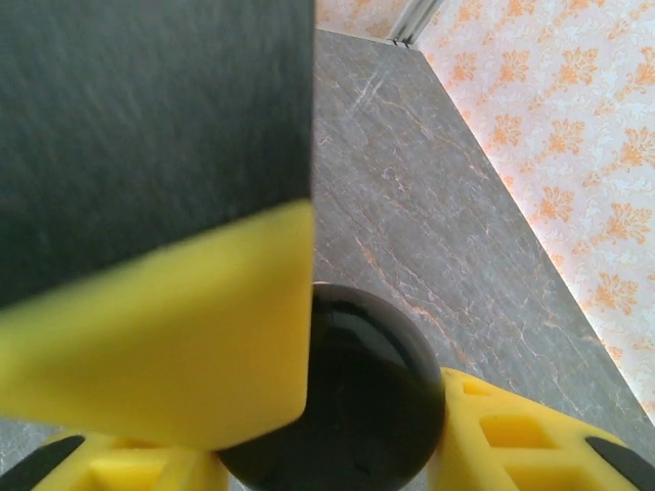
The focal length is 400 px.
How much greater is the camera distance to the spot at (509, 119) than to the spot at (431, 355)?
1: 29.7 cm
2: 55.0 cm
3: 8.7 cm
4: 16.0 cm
2
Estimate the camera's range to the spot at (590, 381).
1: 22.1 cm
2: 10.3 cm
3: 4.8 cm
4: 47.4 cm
4
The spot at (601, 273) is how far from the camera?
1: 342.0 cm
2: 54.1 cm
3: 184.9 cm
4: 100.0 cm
2
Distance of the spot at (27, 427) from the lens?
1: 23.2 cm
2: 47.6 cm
1
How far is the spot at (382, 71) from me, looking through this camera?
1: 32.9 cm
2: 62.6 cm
2
